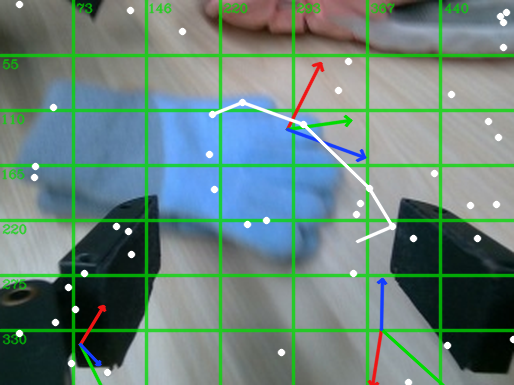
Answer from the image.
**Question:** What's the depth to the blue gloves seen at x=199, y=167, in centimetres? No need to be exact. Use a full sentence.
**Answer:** The photo places the blue gloves seen at x=199, y=167 at a depth of 14cm.

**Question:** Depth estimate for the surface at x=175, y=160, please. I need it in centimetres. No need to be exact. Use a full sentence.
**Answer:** By my estimate, the surface at x=175, y=160 is 14cm from the camera.

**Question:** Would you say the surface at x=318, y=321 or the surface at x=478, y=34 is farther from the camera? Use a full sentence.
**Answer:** From the camera's viewpoint, the farther of the surface at x=318, y=321 and the surface at x=478, y=34 is the surface at x=478, y=34.

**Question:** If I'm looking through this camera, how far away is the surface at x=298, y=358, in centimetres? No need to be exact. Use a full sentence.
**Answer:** Relative to the camera, the surface at x=298, y=358 sits at a depth of 13cm.

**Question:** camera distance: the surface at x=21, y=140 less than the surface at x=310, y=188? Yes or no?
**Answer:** No

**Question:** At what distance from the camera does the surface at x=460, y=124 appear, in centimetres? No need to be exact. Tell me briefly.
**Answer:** The depth of the surface at x=460, y=124 is 19cm.

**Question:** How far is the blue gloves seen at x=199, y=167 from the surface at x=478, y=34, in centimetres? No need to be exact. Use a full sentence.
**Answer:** The segment joining the blue gloves seen at x=199, y=167 and the surface at x=478, y=34 has a length of 17cm.

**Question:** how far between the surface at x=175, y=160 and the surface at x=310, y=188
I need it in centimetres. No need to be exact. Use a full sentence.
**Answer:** The distance separating the surface at x=175, y=160 and the surface at x=310, y=188 is roughly 6cm.

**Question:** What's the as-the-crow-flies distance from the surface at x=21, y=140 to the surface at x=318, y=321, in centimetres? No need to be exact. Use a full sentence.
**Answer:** distance from the surface at x=21, y=140 to the surface at x=318, y=321 is roughly 18cm

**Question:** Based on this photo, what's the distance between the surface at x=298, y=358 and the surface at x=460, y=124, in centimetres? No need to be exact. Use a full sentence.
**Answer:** Between the surface at x=298, y=358 and the surface at x=460, y=124, the distance is 14cm.

